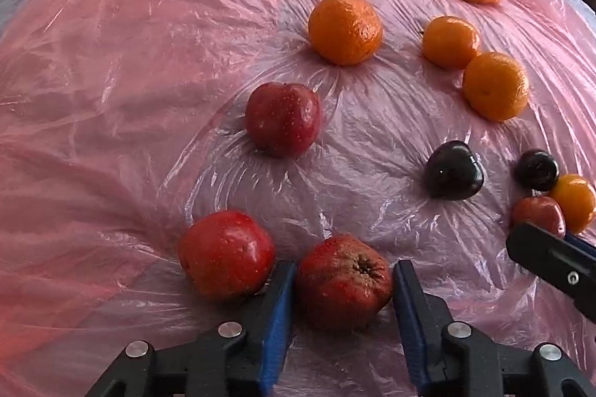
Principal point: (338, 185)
<question>Taking the camera as the origin, where is the wrinkled red apple? Express it as x, y, z in m along x right, y down, z forward.</question>
<answer>0.000, 0.029, 0.096</answer>
